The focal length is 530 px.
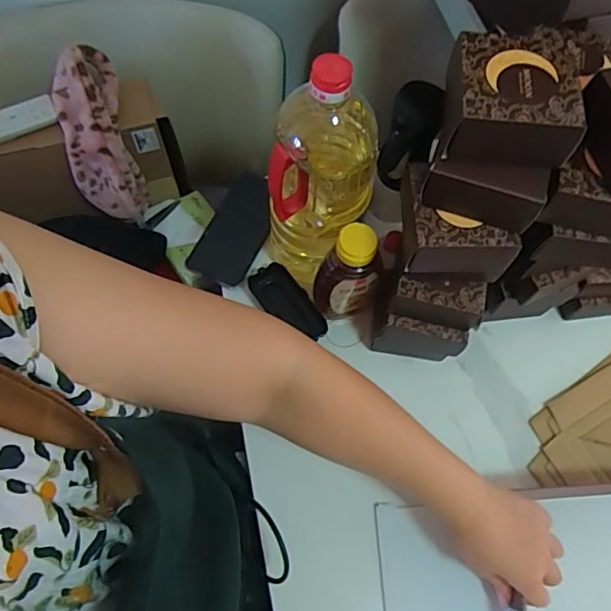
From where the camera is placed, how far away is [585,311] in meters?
0.647

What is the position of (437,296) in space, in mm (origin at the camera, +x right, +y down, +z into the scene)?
(129, -9, 519)

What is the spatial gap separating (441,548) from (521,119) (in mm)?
420

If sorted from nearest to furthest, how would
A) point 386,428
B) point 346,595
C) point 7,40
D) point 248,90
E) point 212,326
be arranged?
point 212,326 < point 386,428 < point 346,595 < point 7,40 < point 248,90

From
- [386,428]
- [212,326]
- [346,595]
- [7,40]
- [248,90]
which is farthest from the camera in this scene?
[248,90]

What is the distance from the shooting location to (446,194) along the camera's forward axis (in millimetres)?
443

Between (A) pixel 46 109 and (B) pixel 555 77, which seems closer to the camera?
(B) pixel 555 77

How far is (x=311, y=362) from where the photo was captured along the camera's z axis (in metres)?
0.395

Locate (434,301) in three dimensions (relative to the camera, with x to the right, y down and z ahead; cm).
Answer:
(12.6, -0.4, 51.9)

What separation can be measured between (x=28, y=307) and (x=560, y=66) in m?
0.393

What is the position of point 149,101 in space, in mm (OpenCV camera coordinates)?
(-208, -272, 708)

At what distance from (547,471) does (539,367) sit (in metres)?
0.146

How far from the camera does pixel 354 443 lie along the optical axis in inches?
16.45

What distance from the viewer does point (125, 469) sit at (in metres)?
0.297

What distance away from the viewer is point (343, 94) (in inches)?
17.25

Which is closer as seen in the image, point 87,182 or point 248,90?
point 87,182

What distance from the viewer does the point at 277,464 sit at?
0.569m

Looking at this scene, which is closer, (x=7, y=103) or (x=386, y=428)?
(x=386, y=428)

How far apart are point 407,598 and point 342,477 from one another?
134 mm

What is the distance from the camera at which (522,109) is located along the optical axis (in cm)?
37.4

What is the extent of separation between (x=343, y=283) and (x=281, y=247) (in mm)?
142

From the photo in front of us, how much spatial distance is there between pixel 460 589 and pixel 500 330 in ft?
0.980

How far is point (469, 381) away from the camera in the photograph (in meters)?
0.619
